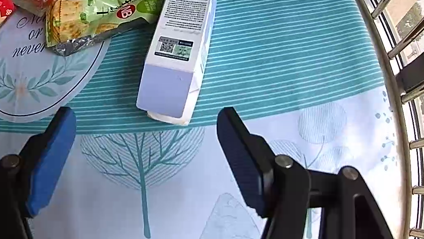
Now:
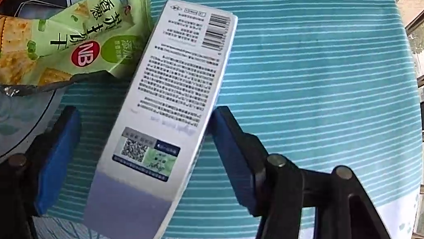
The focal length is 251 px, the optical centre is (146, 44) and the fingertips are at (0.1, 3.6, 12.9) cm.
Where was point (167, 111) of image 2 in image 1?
[182, 25]
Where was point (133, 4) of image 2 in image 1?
out of view
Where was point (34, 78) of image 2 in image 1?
[91, 31]
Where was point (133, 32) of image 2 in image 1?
out of view
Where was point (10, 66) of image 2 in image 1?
[69, 29]
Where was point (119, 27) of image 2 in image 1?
out of view
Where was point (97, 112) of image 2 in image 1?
[135, 52]
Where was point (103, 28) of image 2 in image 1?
out of view
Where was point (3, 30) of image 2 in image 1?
[60, 8]
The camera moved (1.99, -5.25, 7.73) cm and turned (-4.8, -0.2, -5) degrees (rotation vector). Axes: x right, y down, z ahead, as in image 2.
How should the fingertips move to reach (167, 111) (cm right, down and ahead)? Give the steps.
In image 1: (182, 25)
Lens distortion: small
Without the rotation = (182, 25) rotated by (4.8, 0.2, 5) degrees = (186, 7)
Parallax in y = 7 - 111 = -104 px
Pixels from centre = 7 - 44 = -37 px
Depth = (focal length * move down - pixels from centre * move ahead) / parallax = (251 * (-5.25) - (-37) * 7.73) / (-104) = (-1317.75 - (-286.01)) / (-104) = -1031.74 / (-104) = 9.9 cm
Right of the camera = (x - centre x) * depth / focal length = (167 - 146) * 9.9 / 251 = 0.8 cm
Down from the camera = (y - centre y) * depth / focal length = (111 - 44) * 9.9 / 251 = 2.6 cm
Offset = (right, down, depth) - fingertips = (0.8, 2.6, 9.9) - (0.1, 3.6, 12.9) = (0.7, -1.0, -3.0) cm
Would closing now pinch that exact spot? maybe
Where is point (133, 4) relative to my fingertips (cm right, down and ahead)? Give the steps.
In image 1: out of view, so can't triangulate
Estimated depth ~ 14.6 cm
Right of the camera = (x - centre x) * depth / focal length = (133 - 146) * 14.6 / 251 = -0.8 cm
Down from the camera = (y - centre y) * depth / focal length = (4 - 44) * 14.6 / 251 = -2.3 cm
Offset = (right, down, depth) - fingertips = (-0.8, -2.3, 14.6) - (0.1, 3.6, 12.9) = (-0.9, -5.9, 1.7) cm
Would closing now pinch that exact spot? no
